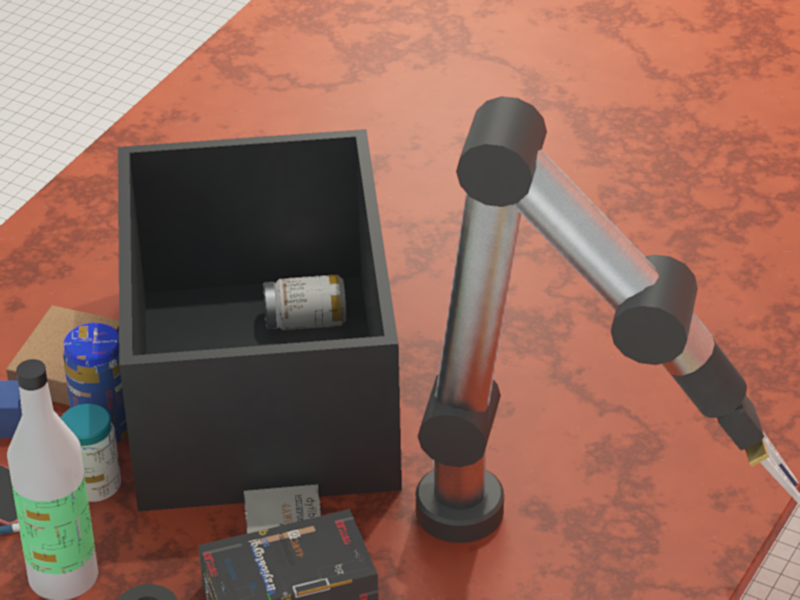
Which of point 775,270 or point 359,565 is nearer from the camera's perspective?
point 359,565

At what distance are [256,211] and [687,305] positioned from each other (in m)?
0.744

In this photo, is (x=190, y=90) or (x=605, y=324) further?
(x=190, y=90)

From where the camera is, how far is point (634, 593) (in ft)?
8.349

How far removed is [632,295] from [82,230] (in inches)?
38.96

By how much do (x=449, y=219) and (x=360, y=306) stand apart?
0.211 metres

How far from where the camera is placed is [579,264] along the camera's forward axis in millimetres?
2310

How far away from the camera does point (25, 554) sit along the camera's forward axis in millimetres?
2535

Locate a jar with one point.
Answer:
[305,303]

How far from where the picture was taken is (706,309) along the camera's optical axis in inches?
114.56

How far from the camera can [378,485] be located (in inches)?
104.94

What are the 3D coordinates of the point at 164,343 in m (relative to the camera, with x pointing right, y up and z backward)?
(-0.288, -0.053, -2.874)

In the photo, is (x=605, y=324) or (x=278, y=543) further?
(x=605, y=324)

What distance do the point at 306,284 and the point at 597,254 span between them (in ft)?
2.096

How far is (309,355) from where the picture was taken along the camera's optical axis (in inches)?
99.68

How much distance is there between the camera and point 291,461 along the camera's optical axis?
8.624ft

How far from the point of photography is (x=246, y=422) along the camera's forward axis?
2585 mm

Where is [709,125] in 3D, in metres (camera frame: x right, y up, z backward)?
(0.422, 0.238, -3.210)
